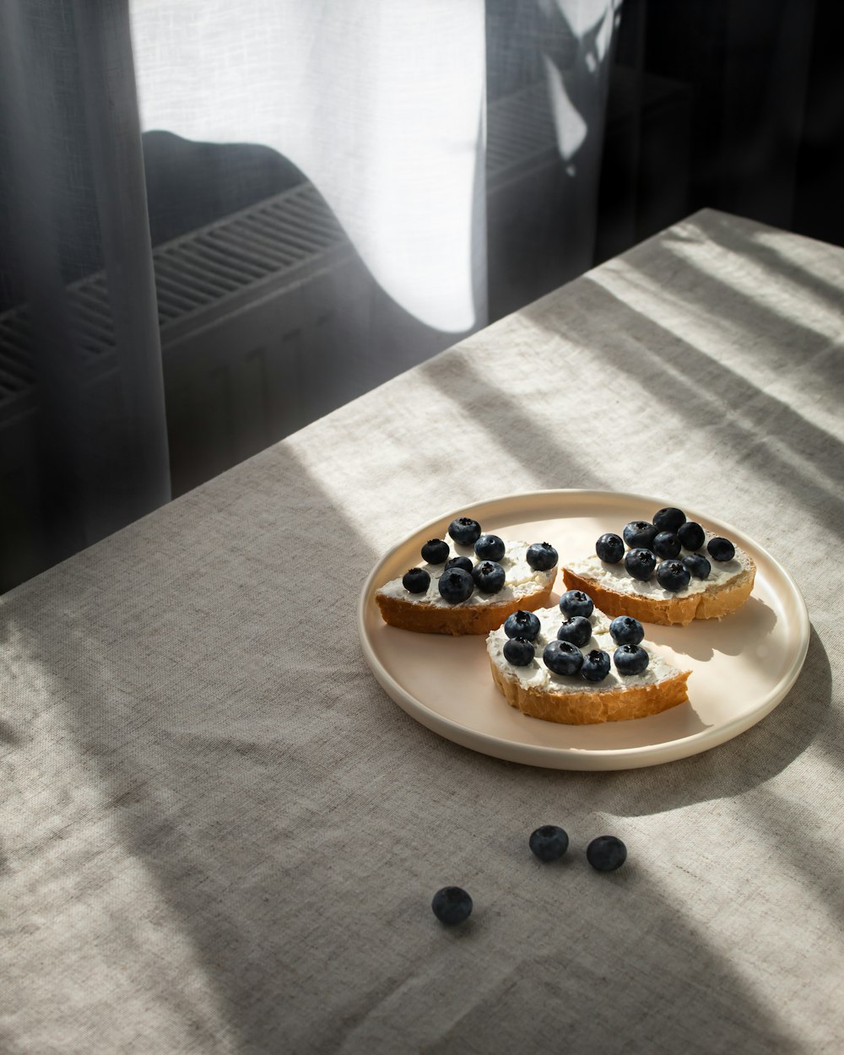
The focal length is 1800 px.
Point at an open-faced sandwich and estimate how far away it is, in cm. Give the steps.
Position in the image: (663, 570)
Opposite edges: (562, 569), (754, 573)
Apparent span = √((754 − 562)² + (573 − 569)²) = 192 px
Real span ≈ 9.3 cm
Distance from the camera = focal length × real span ÷ apparent span = 1800 × 9.3 ÷ 192 = 87.2 cm
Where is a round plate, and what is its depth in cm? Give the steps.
Position in the image: (703, 649)
Opposite edges: (361, 640), (804, 655)
Apparent span = √((804 − 361)² + (655 − 640)²) = 443 px
Real span ≈ 20.8 cm
Distance from the camera = focal length × real span ÷ apparent span = 1800 × 20.8 ÷ 443 = 84.5 cm
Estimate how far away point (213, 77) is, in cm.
115.5
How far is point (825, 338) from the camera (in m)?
1.13
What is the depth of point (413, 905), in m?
0.75
